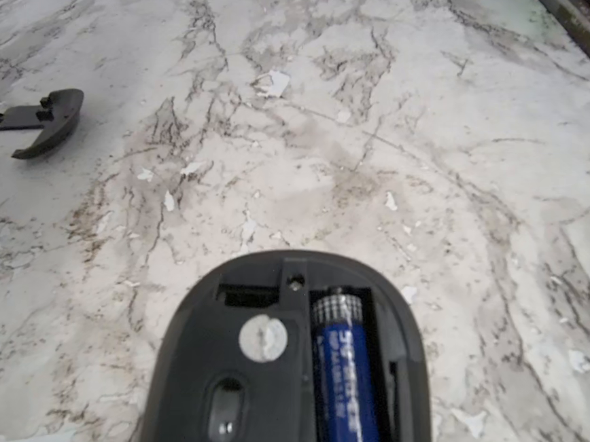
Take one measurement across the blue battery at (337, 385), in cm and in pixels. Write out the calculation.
Actual size ~ 1.2 cm
Edge pixels: (315, 388), (371, 383)
Apparent size = sqrt((371 - 315)**2 + (388 - 383)**2) = 56 px
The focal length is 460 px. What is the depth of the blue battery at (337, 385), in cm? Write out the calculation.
Depth = focal length * actual size / apparent size = 460 * 1.2 / 56 = 9.9 cm
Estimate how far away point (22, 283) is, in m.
0.16
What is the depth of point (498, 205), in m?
0.16
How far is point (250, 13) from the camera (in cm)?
28.9
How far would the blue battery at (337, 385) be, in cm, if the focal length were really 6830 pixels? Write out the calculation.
Depth = focal length * actual size / apparent size = 6830 * 1.2 / 56 = 146.4 cm
